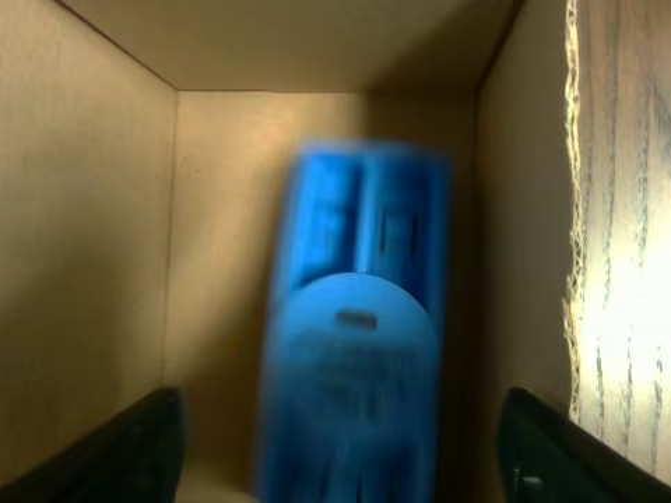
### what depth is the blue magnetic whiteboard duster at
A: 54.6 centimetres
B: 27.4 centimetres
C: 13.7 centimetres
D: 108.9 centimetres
C

